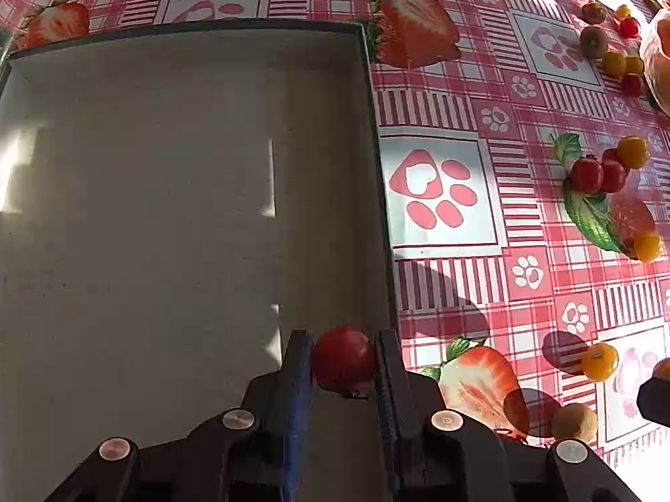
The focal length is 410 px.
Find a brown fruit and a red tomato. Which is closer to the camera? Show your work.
Brown fruit: pixel (572, 422), depth: about 16.6 cm
Red tomato: pixel (341, 357), depth: about 10.7 cm
Depths: 10.7 < 16.6
Closer to the camera: red tomato
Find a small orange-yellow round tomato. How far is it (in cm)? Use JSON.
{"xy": [601, 357], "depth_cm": 18.0}
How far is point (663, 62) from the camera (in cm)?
23.1
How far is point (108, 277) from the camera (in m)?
0.17
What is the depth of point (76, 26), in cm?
21.7
